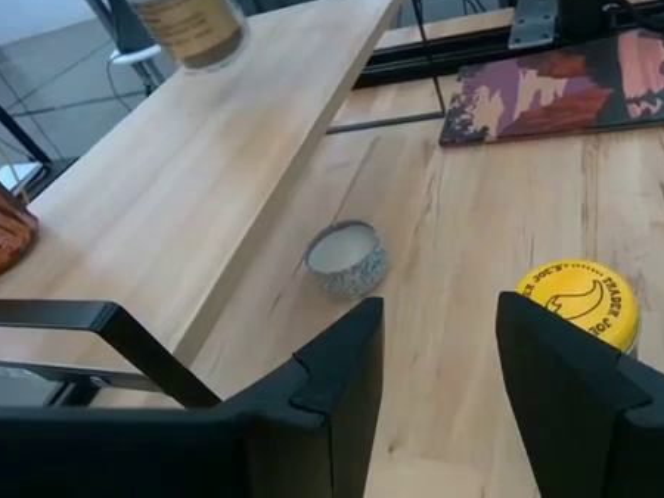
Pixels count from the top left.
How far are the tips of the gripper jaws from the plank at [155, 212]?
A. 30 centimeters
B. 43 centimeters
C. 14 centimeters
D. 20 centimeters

D. 20 centimeters

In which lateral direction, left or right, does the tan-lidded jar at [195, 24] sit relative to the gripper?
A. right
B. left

B. left

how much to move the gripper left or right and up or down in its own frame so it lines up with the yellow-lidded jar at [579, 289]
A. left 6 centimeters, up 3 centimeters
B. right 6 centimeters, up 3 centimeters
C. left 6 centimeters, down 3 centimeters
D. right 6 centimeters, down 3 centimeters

D. right 6 centimeters, down 3 centimeters

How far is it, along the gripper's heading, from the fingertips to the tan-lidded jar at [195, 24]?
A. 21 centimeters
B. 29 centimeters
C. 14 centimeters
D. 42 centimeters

A. 21 centimeters

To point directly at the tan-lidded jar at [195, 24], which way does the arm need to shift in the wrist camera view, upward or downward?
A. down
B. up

B. up

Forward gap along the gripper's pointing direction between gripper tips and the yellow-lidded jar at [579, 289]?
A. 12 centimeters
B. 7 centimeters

B. 7 centimeters

